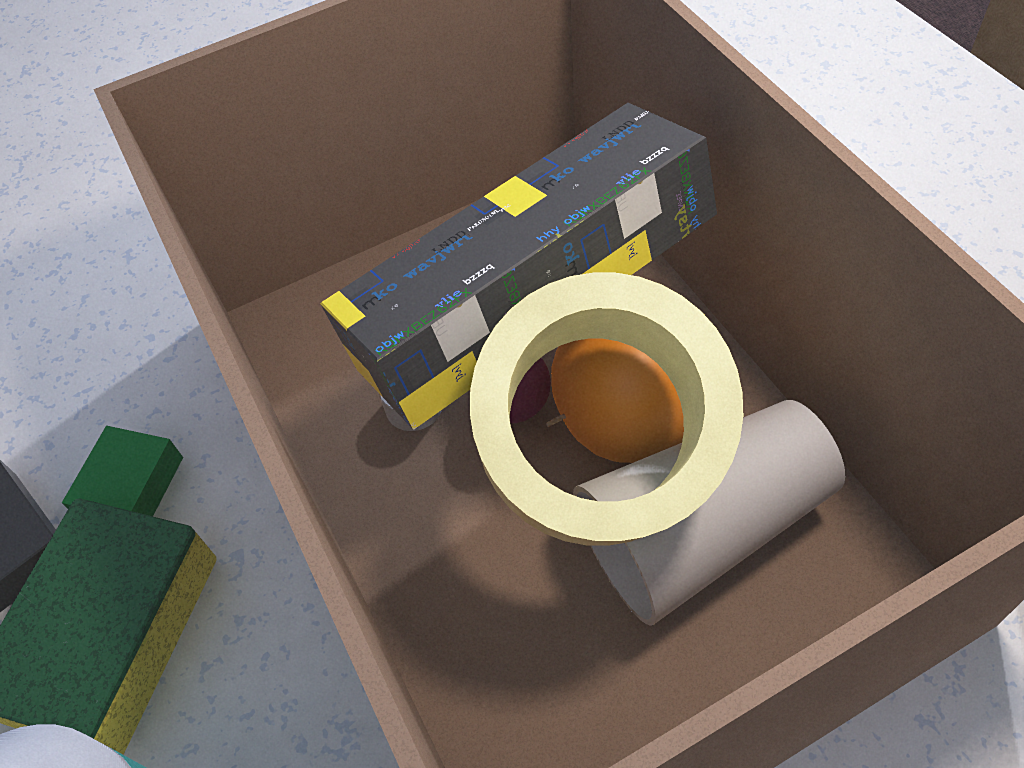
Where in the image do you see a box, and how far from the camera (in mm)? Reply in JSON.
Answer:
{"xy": [519, 250], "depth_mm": 389}

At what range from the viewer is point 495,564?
476mm

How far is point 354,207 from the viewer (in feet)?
1.87

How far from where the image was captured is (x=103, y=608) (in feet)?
1.45

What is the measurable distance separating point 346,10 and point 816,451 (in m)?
0.31

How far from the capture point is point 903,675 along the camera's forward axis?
39.9 centimetres

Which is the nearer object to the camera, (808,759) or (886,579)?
(808,759)

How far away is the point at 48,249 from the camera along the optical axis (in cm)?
62.7

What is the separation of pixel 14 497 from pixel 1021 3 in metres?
1.93

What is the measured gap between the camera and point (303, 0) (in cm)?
75.8

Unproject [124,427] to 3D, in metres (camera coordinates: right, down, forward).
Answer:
(-0.222, 0.025, 0.543)

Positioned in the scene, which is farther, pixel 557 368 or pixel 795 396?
pixel 795 396

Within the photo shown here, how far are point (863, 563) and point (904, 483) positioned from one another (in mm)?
45

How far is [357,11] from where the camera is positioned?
1.557 ft

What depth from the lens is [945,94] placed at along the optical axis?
0.64 meters

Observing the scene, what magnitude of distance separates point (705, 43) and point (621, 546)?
0.789 feet

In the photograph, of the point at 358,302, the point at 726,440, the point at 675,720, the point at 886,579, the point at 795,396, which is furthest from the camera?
the point at 795,396

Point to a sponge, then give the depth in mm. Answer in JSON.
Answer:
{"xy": [99, 621], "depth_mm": 438}

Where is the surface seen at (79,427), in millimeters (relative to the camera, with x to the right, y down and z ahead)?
(-249, 25, 545)
